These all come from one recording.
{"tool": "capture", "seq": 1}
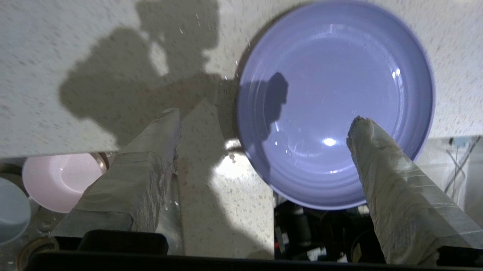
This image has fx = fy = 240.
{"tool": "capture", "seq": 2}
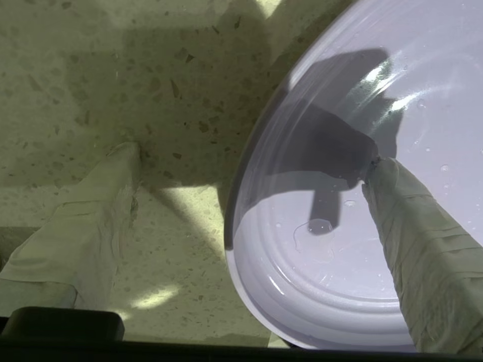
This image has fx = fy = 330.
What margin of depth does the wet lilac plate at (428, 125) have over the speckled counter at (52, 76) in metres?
approx. 0.024 metres
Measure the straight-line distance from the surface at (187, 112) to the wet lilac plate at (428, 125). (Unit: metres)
approx. 0.093 metres
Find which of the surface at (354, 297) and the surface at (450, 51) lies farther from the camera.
the surface at (354, 297)
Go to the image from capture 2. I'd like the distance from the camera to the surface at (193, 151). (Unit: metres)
approx. 0.128 metres
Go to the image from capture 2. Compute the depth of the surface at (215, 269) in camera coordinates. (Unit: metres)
approx. 0.170 metres
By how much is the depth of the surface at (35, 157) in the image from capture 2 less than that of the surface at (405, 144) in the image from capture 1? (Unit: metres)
0.142 metres
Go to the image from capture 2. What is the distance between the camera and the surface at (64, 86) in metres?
approx. 0.108 metres
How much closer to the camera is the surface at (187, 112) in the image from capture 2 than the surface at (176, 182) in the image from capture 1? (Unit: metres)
0.134 metres
